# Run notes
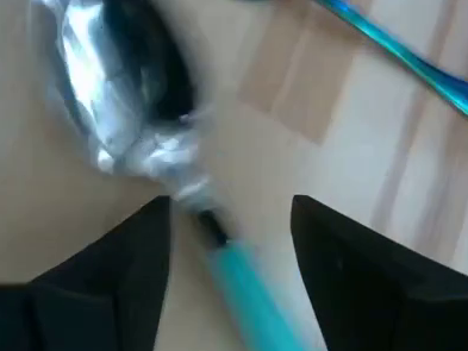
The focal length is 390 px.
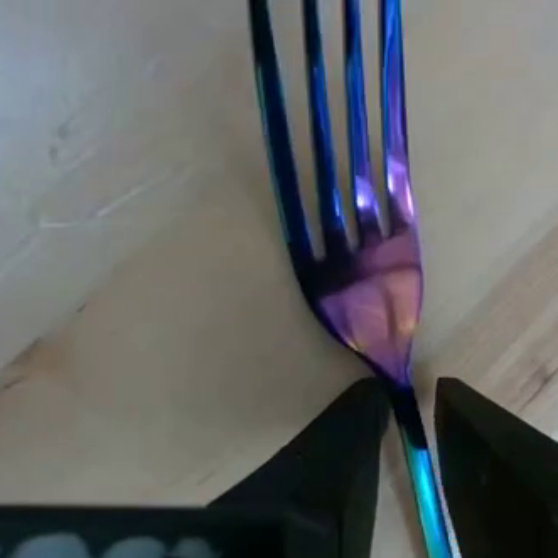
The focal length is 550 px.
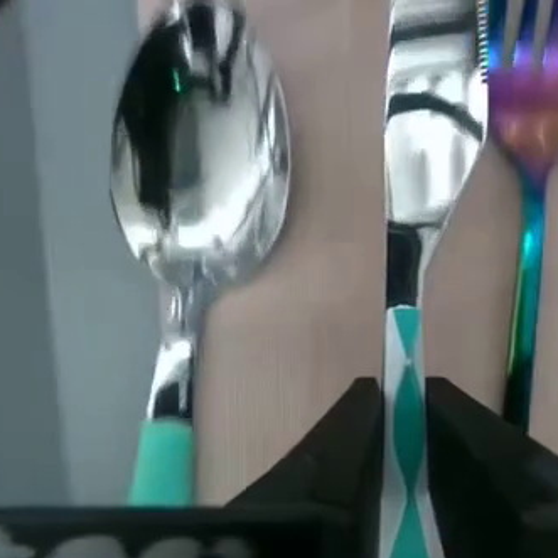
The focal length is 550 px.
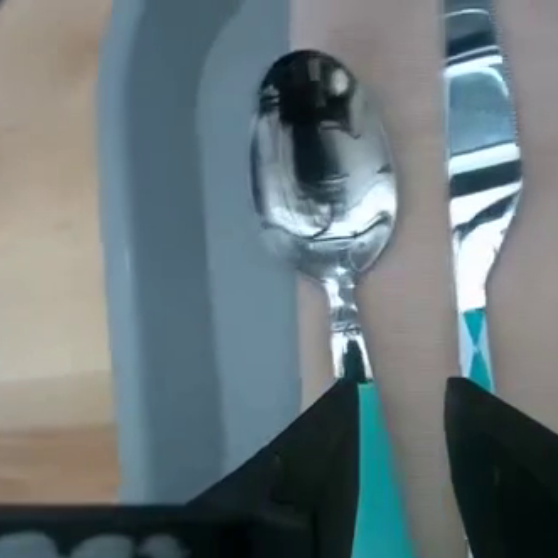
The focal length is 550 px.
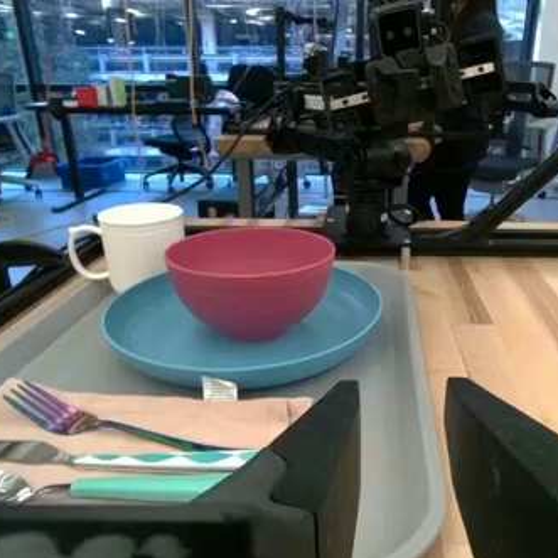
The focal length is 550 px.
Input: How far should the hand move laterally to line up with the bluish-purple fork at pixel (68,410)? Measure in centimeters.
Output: Left by 21 cm
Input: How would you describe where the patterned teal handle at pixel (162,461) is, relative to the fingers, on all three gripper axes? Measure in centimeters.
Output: Left by 13 cm, down by 15 cm, forward by 19 cm
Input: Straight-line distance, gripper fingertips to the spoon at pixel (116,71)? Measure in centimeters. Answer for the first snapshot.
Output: 5 cm
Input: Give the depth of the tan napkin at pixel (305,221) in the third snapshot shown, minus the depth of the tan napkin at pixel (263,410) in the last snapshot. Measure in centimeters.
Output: -27 cm
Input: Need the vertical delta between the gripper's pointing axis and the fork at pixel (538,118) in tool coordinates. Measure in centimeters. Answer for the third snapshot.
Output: Up by 5 cm
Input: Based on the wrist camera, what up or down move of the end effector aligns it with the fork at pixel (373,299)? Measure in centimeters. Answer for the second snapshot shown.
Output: Up by 3 cm
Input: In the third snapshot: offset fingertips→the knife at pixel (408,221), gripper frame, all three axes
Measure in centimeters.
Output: Right by 0 cm, up by 3 cm, forward by 2 cm
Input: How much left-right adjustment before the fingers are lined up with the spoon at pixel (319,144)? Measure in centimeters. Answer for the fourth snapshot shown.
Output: Left by 2 cm
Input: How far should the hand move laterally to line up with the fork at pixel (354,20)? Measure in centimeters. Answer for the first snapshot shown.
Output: Right by 5 cm
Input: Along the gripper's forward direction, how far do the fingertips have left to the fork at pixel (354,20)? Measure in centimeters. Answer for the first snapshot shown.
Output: 5 cm
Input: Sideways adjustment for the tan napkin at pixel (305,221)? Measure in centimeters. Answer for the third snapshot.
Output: Left by 2 cm
